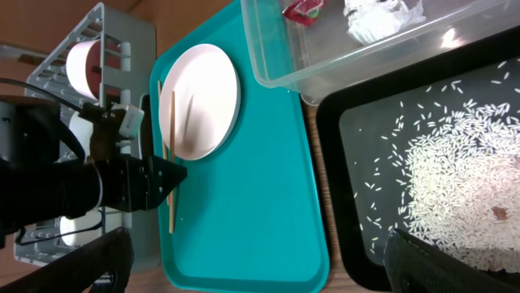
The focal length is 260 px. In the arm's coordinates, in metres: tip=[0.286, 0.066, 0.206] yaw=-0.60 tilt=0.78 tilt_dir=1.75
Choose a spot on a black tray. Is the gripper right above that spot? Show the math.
Black tray: at (496, 49)
Spot straight below the gripper: (377, 198)
Error right in the image ≈ 0.095 m
Error up in the image ≈ 0.122 m
Image right, in the arm's axes = (cos(yaw), sin(yaw)) = (cos(-0.60), sin(-0.60)) = (0.825, -0.565)
Image up, in the arm's axes = (-sin(yaw), cos(yaw)) = (0.565, 0.825)
Move = error right × image right + error up × image up = 0.095 × (0.825, -0.565) + 0.122 × (0.565, 0.825) = (0.147, 0.047) m
Goal = tip + move = (0.286, 0.066) + (0.147, 0.047) = (0.433, 0.113) m
Length of the move = √(0.147² + 0.047²) = 0.154 m
Lined up (within 0.02 m)? 0.154 ≥ 0.02, so no
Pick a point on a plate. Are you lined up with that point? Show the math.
Plate: at (203, 77)
Spot straight below the gripper: (377, 198)
Error right in the image ≈ -0.259 m
Error up in the image ≈ 0.179 m
Image right, in the arm's axes = (cos(yaw), sin(yaw)) = (cos(-0.60), sin(-0.60)) = (0.825, -0.565)
Image up, in the arm's axes = (-sin(yaw), cos(yaw)) = (0.565, 0.825)
Move = error right × image right + error up × image up = -0.259 × (0.825, -0.565) + 0.179 × (0.565, 0.825) = (-0.113, 0.294) m
Goal = tip + move = (0.286, 0.066) + (-0.113, 0.294) = (0.173, 0.360) m
Length of the move = √((-0.113)² + 0.294²) = 0.315 m
Lined up (within 0.02 m)? 0.315 ≥ 0.02, so no
